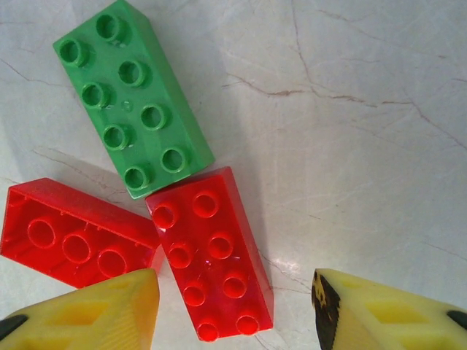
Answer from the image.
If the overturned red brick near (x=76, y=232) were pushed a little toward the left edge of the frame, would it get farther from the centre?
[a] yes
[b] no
[a]
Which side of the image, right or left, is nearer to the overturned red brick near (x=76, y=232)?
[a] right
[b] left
[b]
